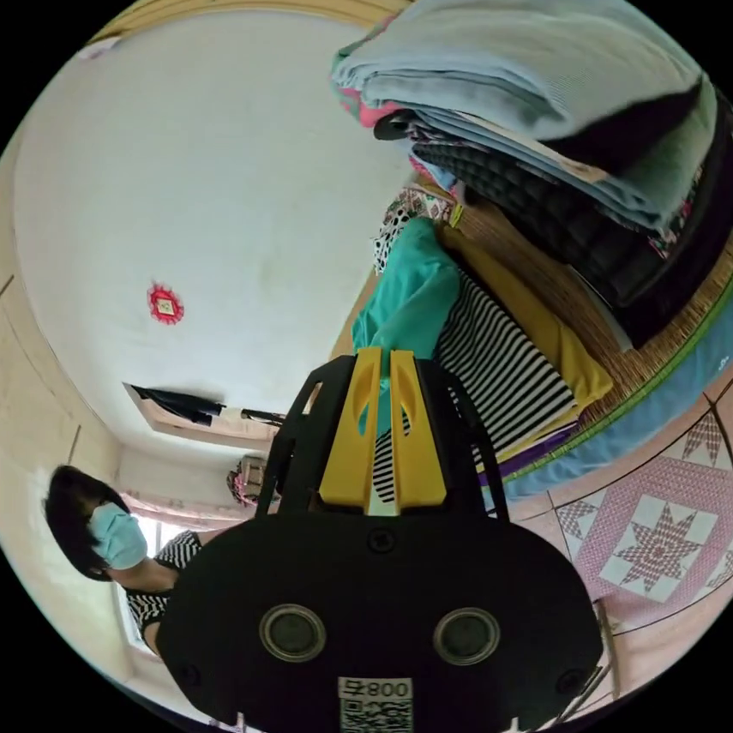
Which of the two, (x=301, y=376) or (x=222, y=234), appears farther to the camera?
(x=301, y=376)

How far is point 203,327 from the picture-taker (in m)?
1.319

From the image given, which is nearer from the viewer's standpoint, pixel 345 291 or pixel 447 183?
pixel 447 183

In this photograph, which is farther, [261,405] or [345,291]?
[261,405]

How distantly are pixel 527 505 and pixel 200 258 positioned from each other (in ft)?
6.432

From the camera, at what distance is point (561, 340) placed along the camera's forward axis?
247 millimetres

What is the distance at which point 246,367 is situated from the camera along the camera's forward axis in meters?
1.650

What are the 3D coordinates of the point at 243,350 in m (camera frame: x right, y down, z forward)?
(-0.832, -0.101, 1.520)

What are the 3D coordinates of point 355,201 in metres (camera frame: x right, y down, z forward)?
(-0.061, -0.730, 0.917)

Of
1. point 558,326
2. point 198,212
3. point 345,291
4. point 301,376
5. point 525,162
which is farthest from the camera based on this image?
point 301,376

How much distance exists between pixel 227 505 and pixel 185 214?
387.2 centimetres

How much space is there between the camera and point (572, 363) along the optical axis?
0.231m

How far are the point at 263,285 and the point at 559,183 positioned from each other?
1307mm

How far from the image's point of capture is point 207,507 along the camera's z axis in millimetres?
2912

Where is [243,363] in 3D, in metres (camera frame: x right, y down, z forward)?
(-0.883, -0.016, 1.617)

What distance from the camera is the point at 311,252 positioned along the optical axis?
108.4cm

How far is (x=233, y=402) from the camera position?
6.575ft

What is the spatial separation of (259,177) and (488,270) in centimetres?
101.2

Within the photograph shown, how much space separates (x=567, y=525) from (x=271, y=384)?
80.07 inches

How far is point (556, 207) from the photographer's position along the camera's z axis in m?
0.145

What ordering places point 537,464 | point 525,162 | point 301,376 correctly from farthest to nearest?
point 301,376
point 537,464
point 525,162

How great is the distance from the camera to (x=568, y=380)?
0.227m

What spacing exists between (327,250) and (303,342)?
641 millimetres
